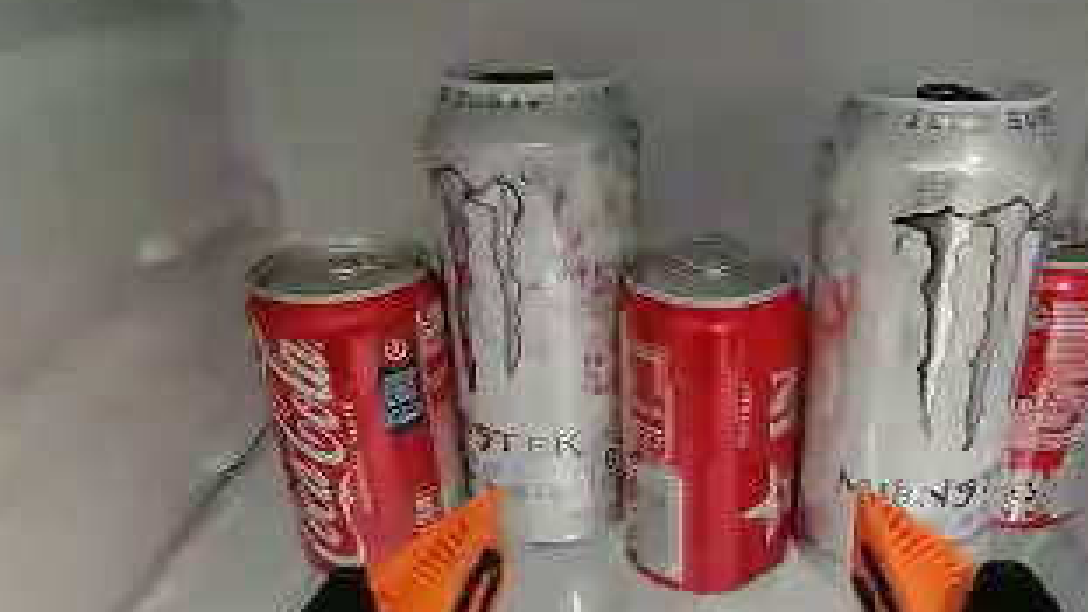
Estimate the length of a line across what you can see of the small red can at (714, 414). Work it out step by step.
True span ~ 5.2 cm
Opposite edges: (624, 414), (795, 414)
Span in the image = 795 - 624 = 171 px
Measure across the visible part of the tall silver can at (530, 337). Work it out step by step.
True span ~ 15.5 cm
Opposite edges: (530, 71), (530, 540)
Span in the image = 540 - 71 = 469 px
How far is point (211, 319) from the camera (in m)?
0.317
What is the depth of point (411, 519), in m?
0.268
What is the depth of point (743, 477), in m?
0.252
